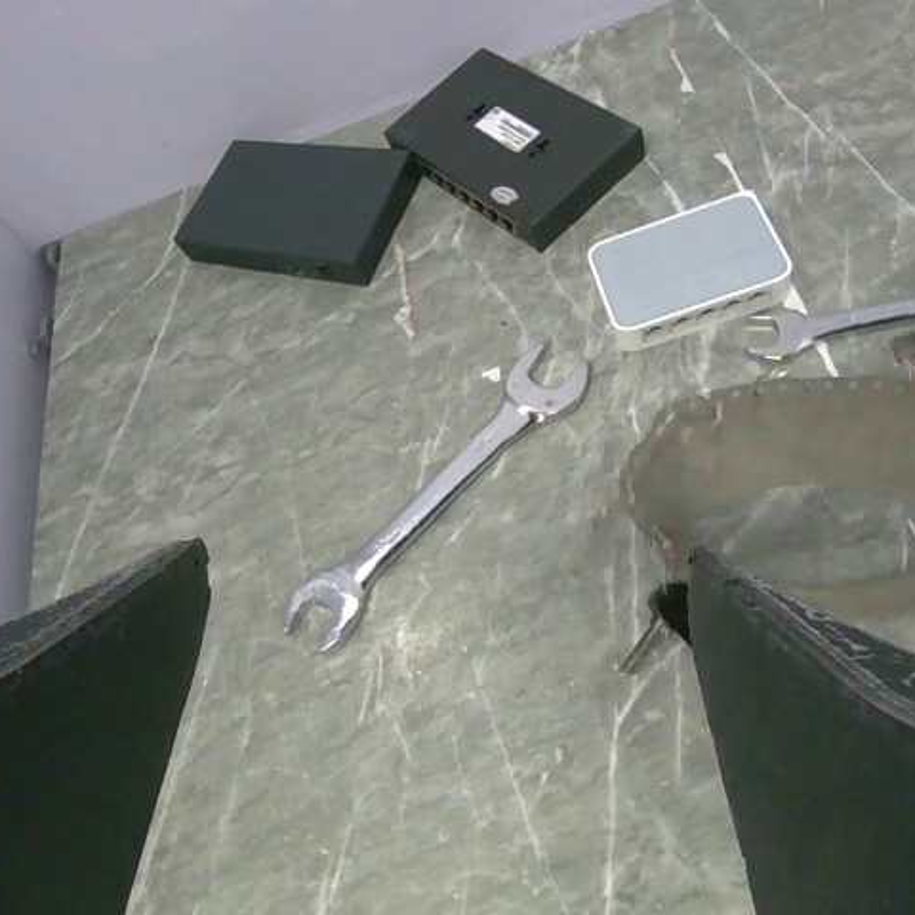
The vertical direction in the picture that takes the white box @ (683, 258) to the black-tagged key is down.
Horizontal centring requires the black-tagged key to move toward the left.
